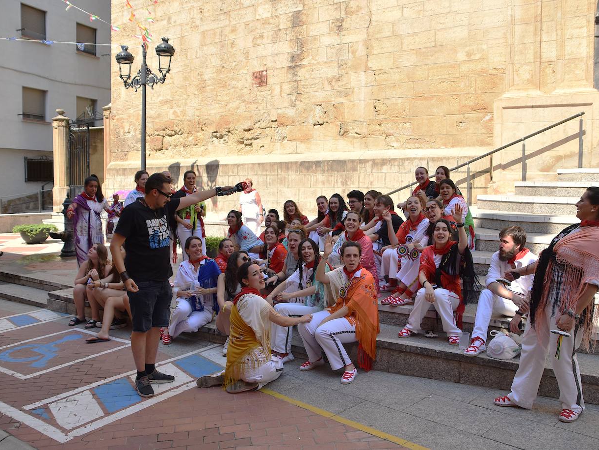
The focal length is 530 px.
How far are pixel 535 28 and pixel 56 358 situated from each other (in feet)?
31.1

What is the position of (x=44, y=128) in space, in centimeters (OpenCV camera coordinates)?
(-1179, -444, 2464)

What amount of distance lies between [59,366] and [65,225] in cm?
804

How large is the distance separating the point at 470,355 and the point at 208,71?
12.1 meters

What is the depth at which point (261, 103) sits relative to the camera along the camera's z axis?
1373cm

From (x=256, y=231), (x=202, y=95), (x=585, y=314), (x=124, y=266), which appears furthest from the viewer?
(x=202, y=95)

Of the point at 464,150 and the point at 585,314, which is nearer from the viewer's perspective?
the point at 585,314

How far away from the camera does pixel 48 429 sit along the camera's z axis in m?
4.24

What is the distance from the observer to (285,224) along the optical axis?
797 cm

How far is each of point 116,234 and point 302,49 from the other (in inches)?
372

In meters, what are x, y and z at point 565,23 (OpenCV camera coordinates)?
(4.78, -3.61, 9.47)

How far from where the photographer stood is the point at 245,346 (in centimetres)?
490

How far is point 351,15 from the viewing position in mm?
12054

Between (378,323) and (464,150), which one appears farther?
(464,150)

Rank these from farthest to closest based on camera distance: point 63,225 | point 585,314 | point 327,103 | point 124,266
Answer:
point 63,225, point 327,103, point 124,266, point 585,314

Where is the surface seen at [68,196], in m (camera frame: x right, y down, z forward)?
(-5.71, -0.70, 13.16)

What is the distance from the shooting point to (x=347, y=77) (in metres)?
12.2

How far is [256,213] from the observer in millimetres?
10601

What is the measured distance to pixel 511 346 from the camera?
4.54 metres

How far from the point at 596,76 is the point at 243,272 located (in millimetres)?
8030

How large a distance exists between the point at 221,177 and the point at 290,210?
20.1 feet

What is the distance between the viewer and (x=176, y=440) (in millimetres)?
3957

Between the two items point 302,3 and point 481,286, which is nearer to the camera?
point 481,286
